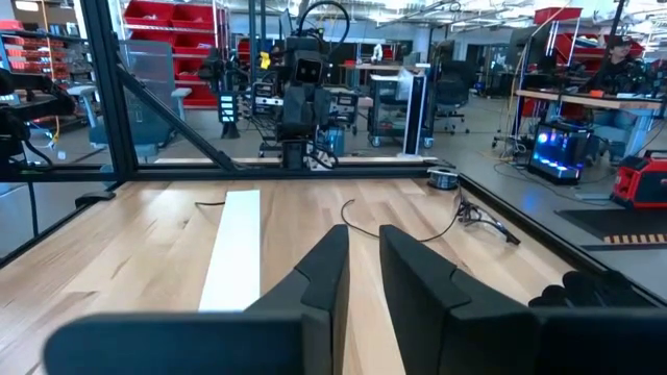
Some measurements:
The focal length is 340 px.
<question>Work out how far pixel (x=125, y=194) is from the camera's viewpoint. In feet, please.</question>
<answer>2.0</answer>
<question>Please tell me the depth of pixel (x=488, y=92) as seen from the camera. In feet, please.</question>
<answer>13.3</answer>
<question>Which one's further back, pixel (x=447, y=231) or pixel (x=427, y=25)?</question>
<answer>pixel (x=427, y=25)</answer>
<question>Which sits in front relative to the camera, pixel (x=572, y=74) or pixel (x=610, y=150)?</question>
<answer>pixel (x=572, y=74)</answer>
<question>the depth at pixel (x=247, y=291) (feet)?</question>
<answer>1.2</answer>
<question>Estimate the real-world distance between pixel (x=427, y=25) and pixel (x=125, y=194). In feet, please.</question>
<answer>13.2</answer>
